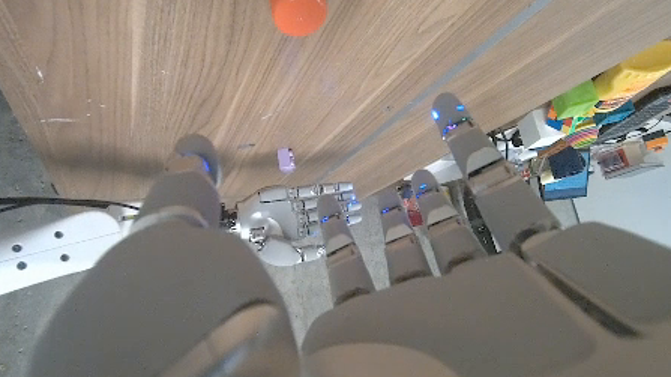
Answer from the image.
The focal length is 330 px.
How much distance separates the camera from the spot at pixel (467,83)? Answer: around 47.0 cm
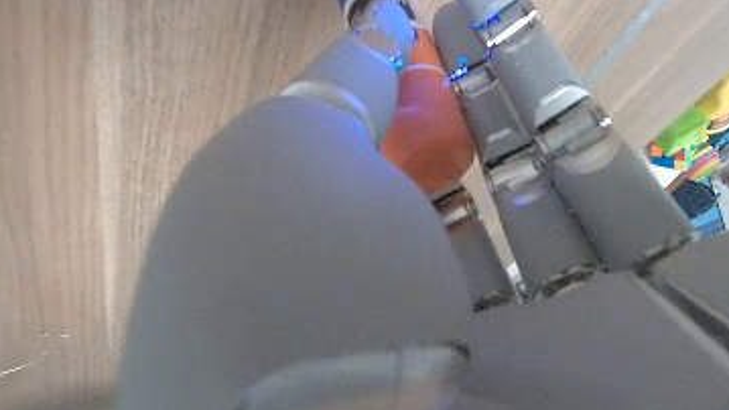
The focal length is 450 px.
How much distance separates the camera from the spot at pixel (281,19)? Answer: around 20.5 cm
